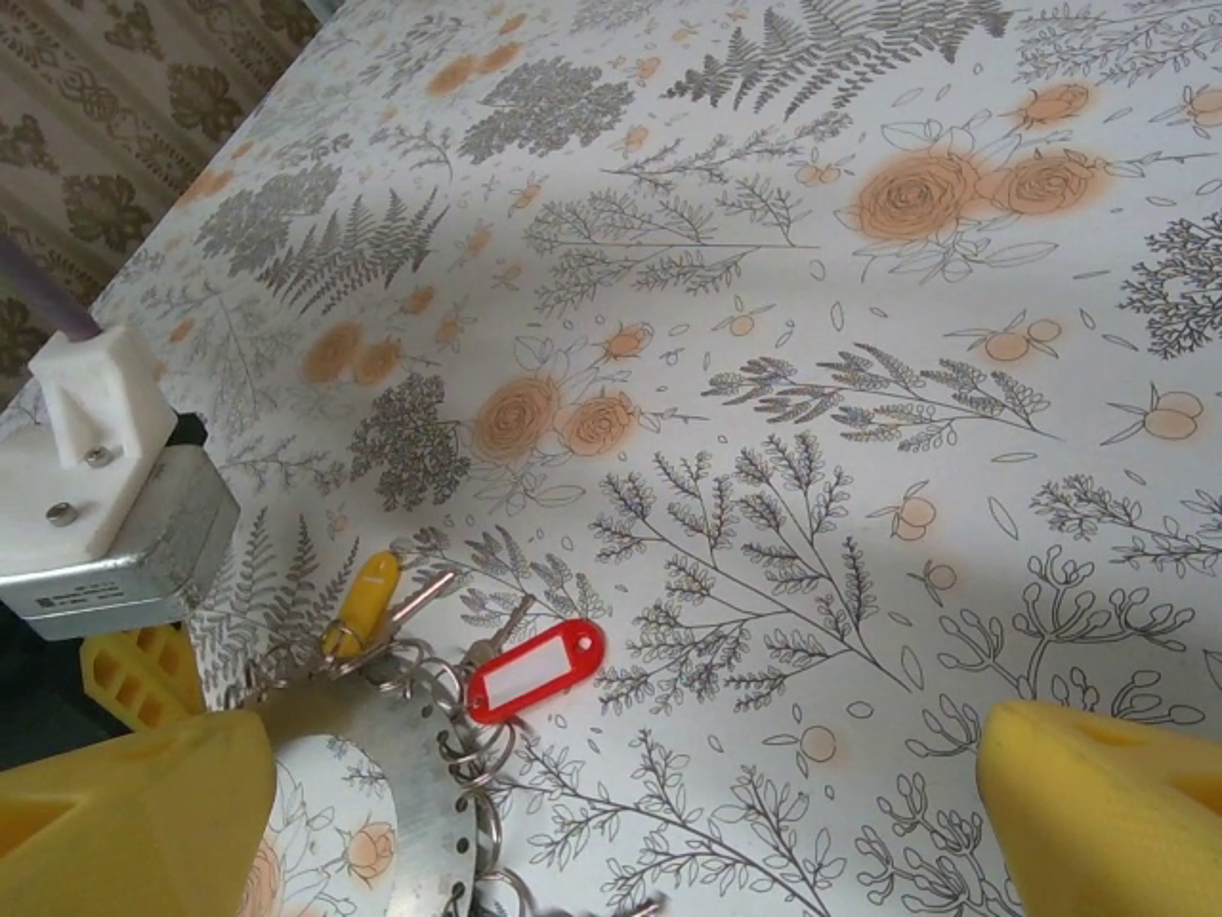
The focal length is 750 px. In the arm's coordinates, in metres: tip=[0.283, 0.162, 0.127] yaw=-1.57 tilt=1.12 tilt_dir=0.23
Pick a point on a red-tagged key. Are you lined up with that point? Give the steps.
Red-tagged key: at (562, 658)
Where the gripper would land if lowered straight down: (833, 858)
Error right in the image ~ -0.074 m
Error up in the image ~ 0.063 m
Image right, in the arm's axes = (cos(yaw), sin(yaw)) = (cos(-1.57), sin(-1.57)) = (0.001, -1.000)
Image up, in the arm's axes = (-sin(yaw), cos(yaw)) = (1.000, 0.001)
Move = error right * image right + error up * image up = -0.074 * (0.001, -1.000) + 0.063 * (1.000, 0.001) = (0.063, 0.074) m
Goal = tip + move = (0.283, 0.162) + (0.063, 0.074) = (0.346, 0.236) m
Distance to move = sqrt(0.063**2 + 0.074**2) = 0.097 m
Lined up (within 0.02 m)? 0.097 >= 0.02, so no
